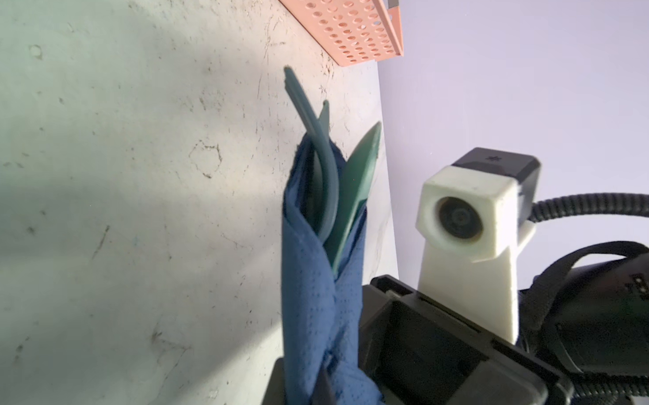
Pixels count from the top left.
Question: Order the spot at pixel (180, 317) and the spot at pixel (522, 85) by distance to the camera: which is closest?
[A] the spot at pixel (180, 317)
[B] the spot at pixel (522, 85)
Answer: A

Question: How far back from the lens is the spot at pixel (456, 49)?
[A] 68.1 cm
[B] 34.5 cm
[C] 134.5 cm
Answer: A

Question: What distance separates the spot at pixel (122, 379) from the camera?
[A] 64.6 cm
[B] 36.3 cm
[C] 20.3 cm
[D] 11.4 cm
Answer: D

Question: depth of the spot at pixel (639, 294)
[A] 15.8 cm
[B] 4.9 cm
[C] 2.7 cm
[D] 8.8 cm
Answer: A

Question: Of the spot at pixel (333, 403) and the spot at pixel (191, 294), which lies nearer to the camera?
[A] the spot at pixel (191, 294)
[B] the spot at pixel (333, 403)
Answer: B

